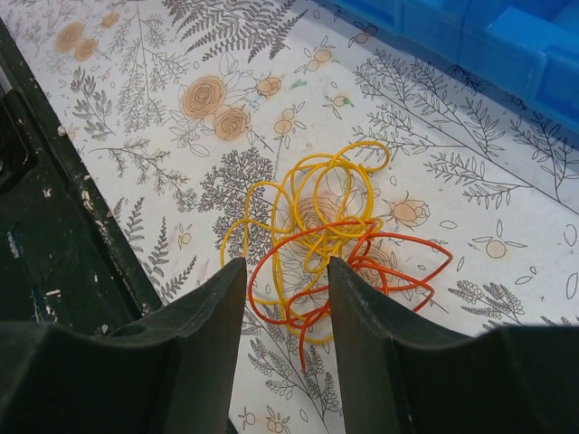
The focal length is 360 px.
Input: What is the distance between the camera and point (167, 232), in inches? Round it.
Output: 10 inches or so.
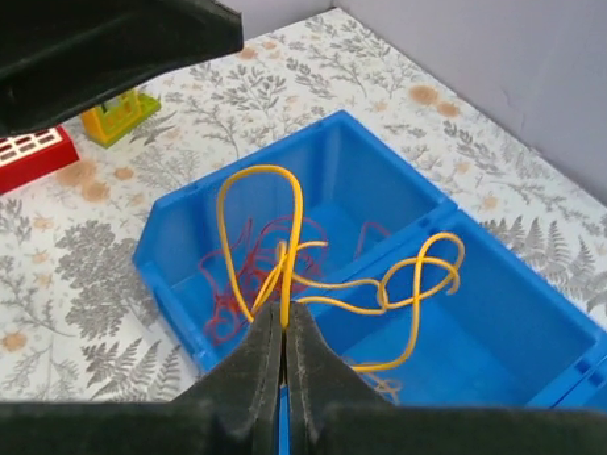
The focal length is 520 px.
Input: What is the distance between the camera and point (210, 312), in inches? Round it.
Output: 19 inches or so.
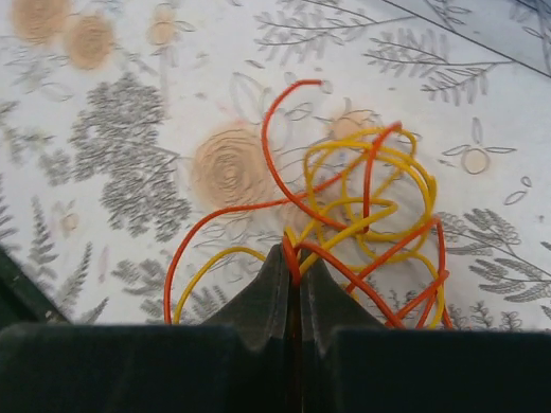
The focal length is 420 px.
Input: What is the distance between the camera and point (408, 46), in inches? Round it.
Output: 6 inches or so.
